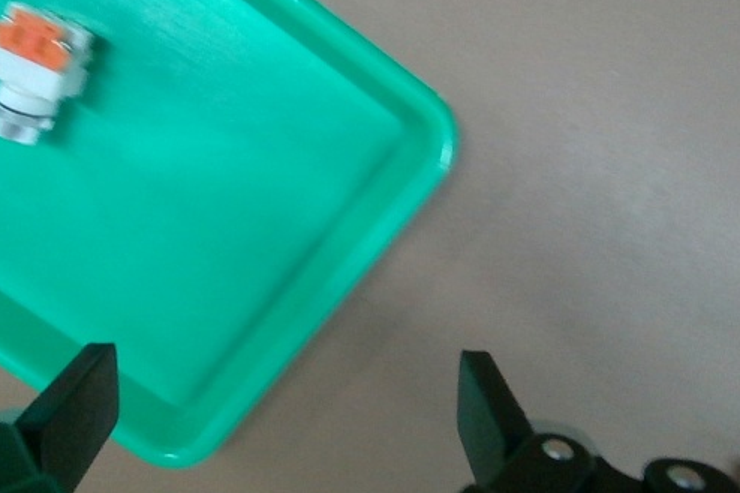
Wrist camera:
end effector approach distance the orange block: 10.8 centimeters.
end effector approach distance the green tray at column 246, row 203: 14.5 centimeters.
the green tray lateral side vs the fingertips: Left.
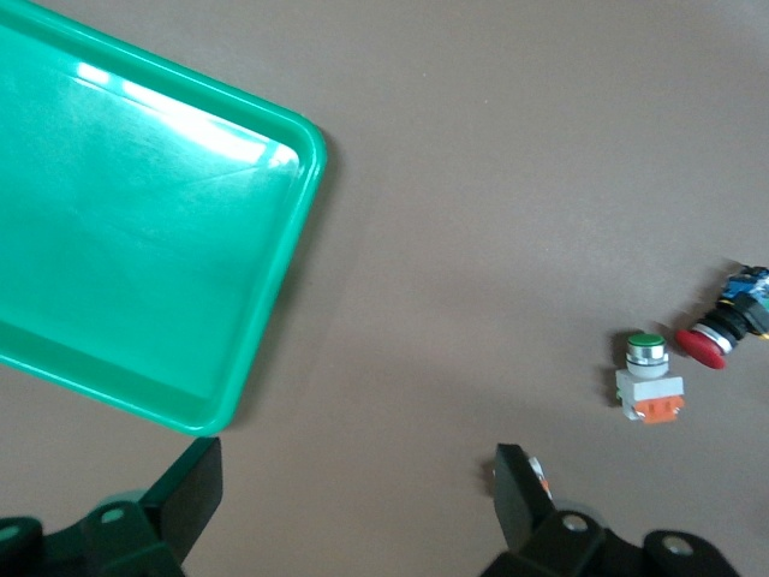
end effector approach distance the green tray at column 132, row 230: 19.4 centimeters.
the green tray lateral side vs the fingertips: Left.
